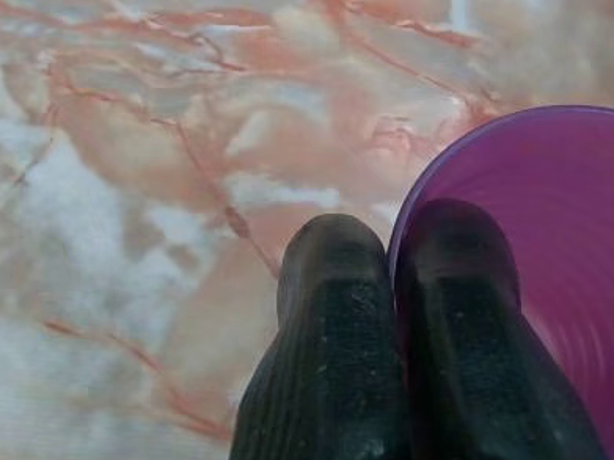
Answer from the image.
The extra depth of pixel (167, 76) over pixel (567, 305) is 91 mm.
Pixel (525, 344) sits 65 mm from the camera.
The z-distance from the camera to pixel (116, 62) is 236 mm.
